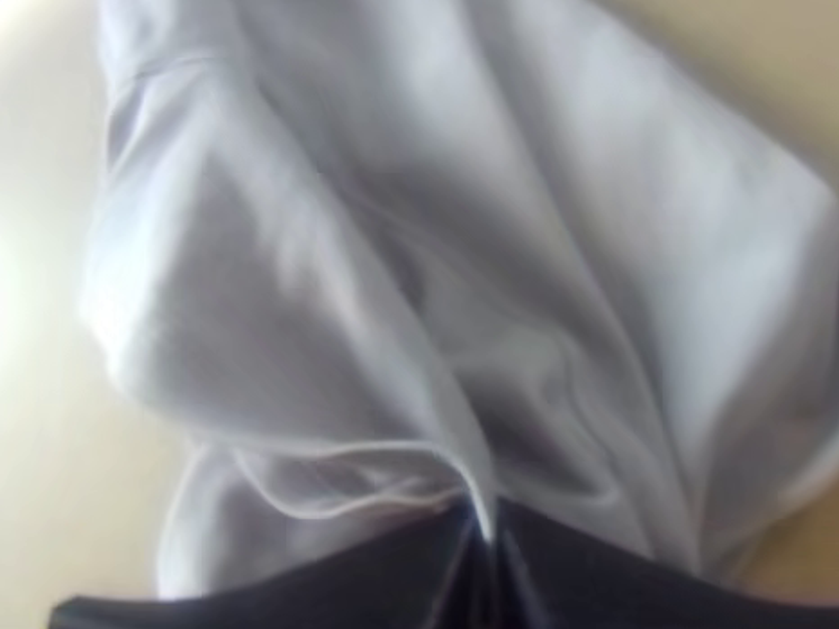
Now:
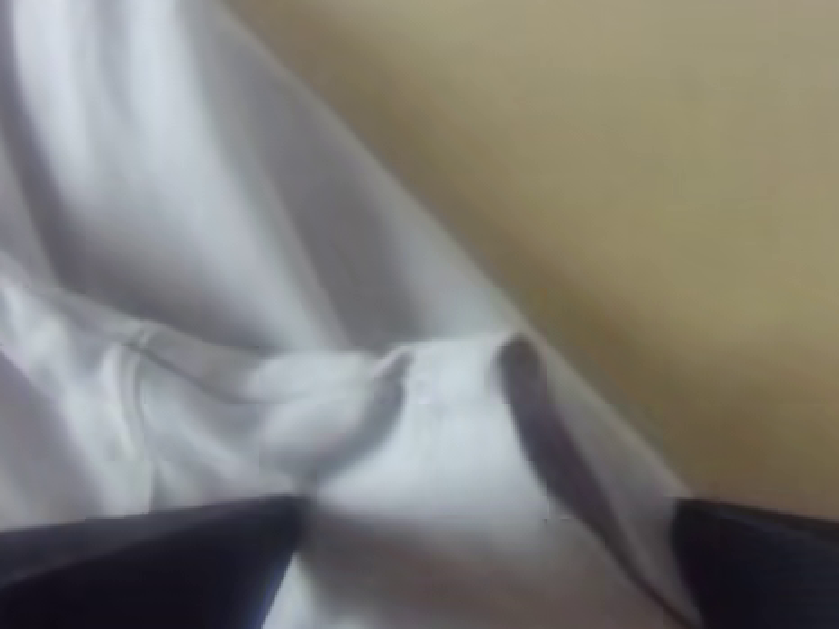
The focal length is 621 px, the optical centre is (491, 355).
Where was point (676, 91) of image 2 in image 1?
out of view
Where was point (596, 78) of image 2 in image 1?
out of view
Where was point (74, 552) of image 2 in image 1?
on the gripper
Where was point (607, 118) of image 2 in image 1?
out of view
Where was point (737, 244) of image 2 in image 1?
out of view
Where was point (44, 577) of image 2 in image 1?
on the gripper
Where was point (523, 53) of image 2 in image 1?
out of view
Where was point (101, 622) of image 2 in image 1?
on the gripper
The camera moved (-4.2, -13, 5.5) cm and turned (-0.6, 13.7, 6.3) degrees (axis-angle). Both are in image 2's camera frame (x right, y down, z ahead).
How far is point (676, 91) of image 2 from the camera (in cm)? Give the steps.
Same point in image 1: out of view, so can't triangulate
Depth ≈ 17.2 cm
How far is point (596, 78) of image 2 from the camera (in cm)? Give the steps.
Same point in image 1: out of view, so can't triangulate
Depth ≈ 17.1 cm
